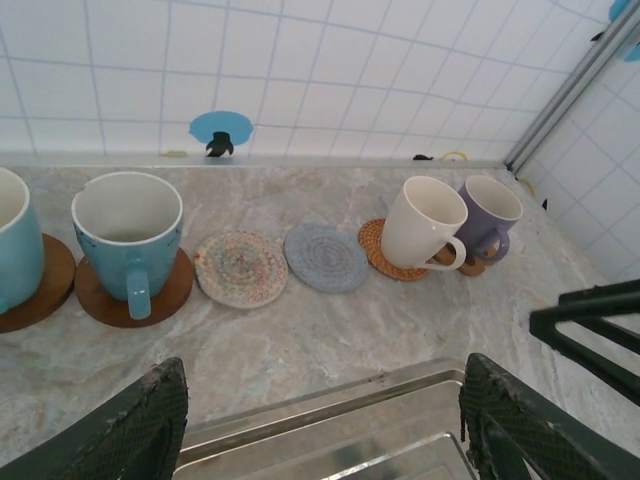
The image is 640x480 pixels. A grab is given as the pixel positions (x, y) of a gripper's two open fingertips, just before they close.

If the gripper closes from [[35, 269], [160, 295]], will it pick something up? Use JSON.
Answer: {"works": false, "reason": "off_balance"}

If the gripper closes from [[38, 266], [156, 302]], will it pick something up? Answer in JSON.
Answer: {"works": false, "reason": "off_balance"}

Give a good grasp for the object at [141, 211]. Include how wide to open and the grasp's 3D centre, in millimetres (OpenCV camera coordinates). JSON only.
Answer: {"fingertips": [[68, 227], [177, 258]], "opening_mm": 90, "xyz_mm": [-161, 1, 322]}

